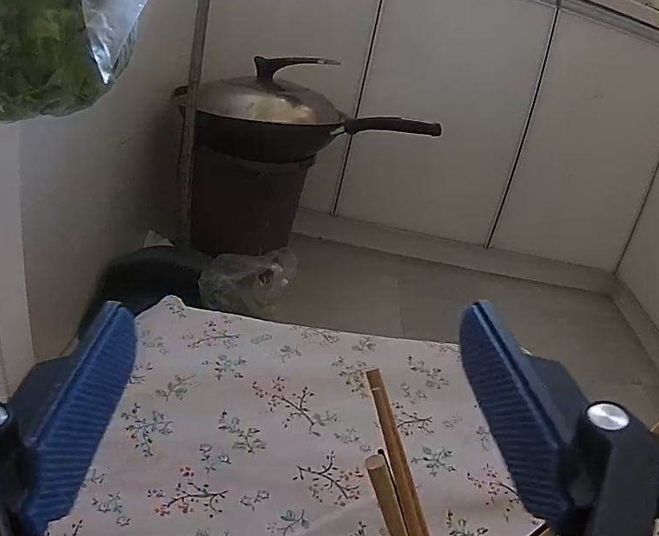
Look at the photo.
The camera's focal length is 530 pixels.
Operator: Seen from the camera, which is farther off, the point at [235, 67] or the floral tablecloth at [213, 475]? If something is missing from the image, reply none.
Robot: point at [235, 67]
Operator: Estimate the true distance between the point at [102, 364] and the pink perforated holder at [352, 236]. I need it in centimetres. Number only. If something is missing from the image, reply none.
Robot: none
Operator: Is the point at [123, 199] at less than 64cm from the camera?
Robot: no
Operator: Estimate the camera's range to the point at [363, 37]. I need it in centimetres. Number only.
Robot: 108.9
